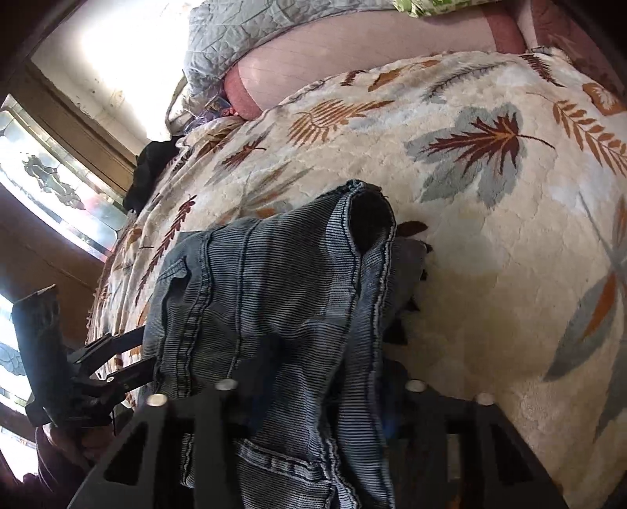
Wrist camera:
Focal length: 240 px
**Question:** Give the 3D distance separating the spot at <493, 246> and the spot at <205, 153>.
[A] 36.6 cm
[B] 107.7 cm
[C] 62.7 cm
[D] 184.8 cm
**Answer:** [C] 62.7 cm

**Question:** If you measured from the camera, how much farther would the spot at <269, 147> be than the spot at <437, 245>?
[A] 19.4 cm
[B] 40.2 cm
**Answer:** [A] 19.4 cm

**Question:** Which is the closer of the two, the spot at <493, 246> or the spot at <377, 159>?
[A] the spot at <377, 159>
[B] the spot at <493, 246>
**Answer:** [B] the spot at <493, 246>

